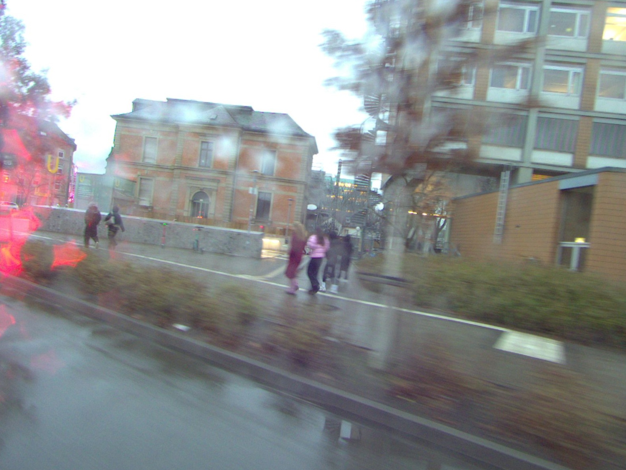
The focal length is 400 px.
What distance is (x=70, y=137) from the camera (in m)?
12.0

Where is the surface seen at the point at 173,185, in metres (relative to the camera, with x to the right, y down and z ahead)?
(-14.10, -4.77, 39.77)

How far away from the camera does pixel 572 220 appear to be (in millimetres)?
16915

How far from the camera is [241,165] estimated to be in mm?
39490

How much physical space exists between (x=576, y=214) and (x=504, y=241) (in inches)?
165

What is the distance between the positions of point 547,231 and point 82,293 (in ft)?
58.2

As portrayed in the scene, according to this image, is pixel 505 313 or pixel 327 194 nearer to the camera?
pixel 505 313

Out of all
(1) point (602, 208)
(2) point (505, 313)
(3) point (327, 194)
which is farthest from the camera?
(3) point (327, 194)

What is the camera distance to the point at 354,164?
4.82 meters

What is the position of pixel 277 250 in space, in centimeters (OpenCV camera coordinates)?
(-288, 122, 3178)

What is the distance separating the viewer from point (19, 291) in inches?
286

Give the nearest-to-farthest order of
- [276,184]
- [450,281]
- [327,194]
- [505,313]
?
[505,313]
[450,281]
[276,184]
[327,194]

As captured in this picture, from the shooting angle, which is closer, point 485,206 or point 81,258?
point 81,258

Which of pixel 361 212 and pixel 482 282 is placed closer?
pixel 482 282

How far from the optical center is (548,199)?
57.8 ft

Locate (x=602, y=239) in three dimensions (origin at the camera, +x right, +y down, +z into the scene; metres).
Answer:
(10.40, 0.18, 14.40)

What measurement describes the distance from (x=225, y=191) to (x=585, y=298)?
112 ft

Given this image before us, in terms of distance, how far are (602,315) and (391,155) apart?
6464mm

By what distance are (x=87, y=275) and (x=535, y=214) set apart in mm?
18276

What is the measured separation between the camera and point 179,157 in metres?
39.1

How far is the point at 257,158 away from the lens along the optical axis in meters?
39.4

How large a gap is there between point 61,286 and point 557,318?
32.7 feet

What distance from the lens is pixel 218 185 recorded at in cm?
3880
